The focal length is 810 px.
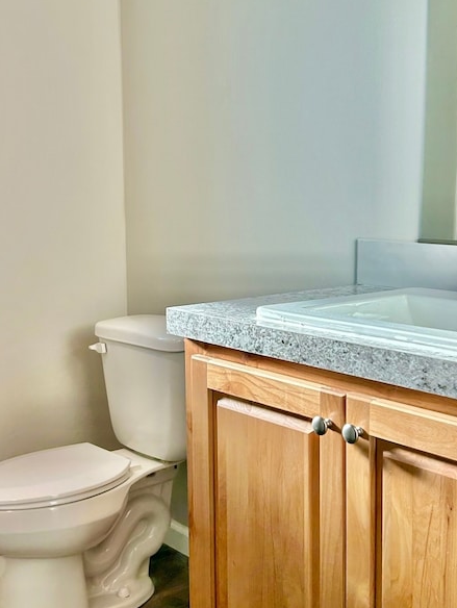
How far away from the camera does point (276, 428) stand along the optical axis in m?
1.41

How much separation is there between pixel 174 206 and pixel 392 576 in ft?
4.80

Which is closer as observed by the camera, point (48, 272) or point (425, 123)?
point (425, 123)

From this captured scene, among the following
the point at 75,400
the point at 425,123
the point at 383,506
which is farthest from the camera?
the point at 75,400

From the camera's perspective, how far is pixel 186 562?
2474 mm

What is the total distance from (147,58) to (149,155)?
299 mm

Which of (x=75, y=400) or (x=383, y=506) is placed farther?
(x=75, y=400)

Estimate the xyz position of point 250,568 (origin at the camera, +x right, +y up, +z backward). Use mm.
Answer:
(40, -488, -1504)

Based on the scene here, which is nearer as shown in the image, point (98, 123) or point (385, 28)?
point (385, 28)

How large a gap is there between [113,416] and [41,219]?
658mm

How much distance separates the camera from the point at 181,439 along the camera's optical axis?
7.42ft

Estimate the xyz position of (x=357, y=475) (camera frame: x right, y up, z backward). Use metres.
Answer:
(0.20, -0.27, -1.27)

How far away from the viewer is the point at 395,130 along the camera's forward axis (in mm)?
1938

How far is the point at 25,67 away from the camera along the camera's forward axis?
2430mm

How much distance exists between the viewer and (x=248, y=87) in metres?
2.17

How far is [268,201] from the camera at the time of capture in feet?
7.08

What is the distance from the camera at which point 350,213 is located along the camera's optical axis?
201 centimetres

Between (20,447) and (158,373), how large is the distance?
619 millimetres

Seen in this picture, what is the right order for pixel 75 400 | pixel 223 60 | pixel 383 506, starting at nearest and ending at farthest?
1. pixel 383 506
2. pixel 223 60
3. pixel 75 400

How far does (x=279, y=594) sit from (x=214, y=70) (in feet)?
4.69

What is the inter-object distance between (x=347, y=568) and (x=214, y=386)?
1.33 ft

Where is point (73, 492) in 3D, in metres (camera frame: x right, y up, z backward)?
(-0.38, -0.47, -2.01)

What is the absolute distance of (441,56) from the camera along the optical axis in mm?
1833
